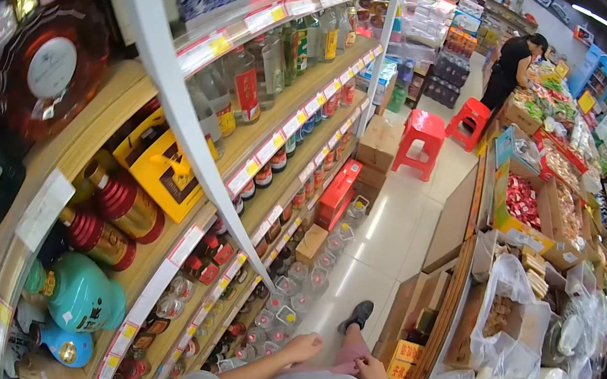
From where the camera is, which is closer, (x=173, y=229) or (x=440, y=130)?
(x=173, y=229)

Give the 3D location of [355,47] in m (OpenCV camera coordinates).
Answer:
(0.189, -0.554, 0.856)

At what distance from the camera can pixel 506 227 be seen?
2.626 ft

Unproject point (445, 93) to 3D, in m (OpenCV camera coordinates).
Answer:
(1.599, -1.155, 2.437)

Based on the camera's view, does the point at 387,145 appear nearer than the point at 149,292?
No

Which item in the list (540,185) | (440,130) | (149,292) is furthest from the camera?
(440,130)

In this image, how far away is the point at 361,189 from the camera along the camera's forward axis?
5.456 ft

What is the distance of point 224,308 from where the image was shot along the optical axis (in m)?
0.892

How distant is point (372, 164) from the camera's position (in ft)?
4.710

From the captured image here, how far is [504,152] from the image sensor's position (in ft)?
3.294

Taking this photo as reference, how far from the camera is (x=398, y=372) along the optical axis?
0.860 metres

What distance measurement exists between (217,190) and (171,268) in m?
0.178

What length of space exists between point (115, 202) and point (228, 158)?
272 mm

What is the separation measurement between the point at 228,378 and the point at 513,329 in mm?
1072

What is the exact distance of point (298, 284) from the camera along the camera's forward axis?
1.486 meters

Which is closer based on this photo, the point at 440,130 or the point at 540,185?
the point at 540,185

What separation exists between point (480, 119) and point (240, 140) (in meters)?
2.340

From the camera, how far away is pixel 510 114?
5.395ft

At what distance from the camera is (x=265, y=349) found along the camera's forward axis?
1.205 m

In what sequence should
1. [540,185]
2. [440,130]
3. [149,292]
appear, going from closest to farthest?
[149,292] < [540,185] < [440,130]

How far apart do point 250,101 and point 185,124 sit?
257mm

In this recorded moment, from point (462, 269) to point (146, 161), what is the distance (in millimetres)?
1163

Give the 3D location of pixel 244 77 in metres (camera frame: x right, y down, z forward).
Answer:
(-0.125, -0.236, 0.489)
